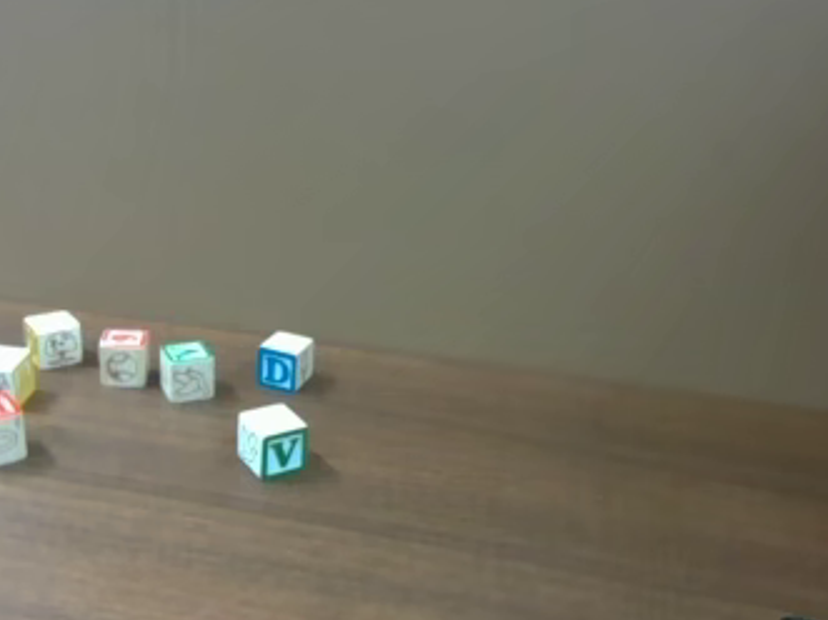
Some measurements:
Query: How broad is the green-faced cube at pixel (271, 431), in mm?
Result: 40 millimetres.
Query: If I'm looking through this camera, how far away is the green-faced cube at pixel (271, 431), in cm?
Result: 45.4 centimetres.
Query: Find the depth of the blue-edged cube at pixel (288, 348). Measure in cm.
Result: 55.2 centimetres.
